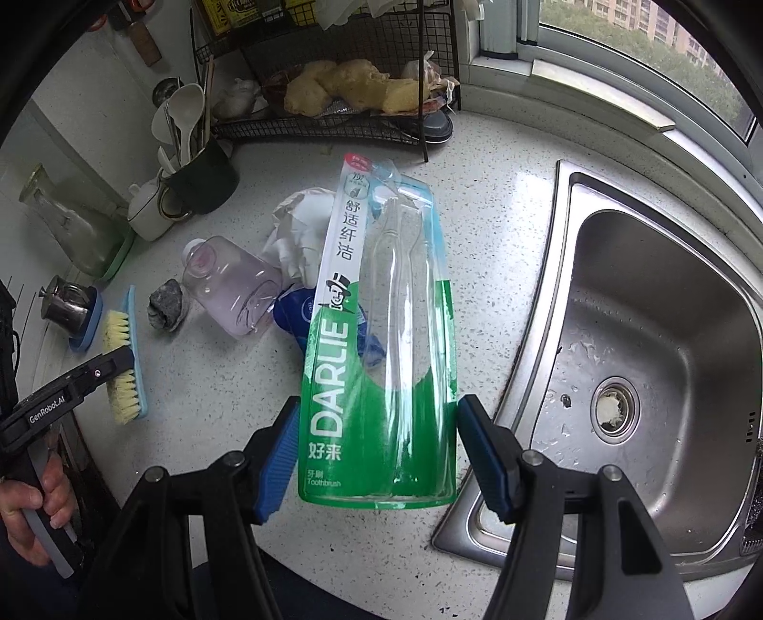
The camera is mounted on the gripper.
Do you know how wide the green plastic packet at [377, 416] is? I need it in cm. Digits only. 6.3
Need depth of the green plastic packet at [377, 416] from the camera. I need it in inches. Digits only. 4.2
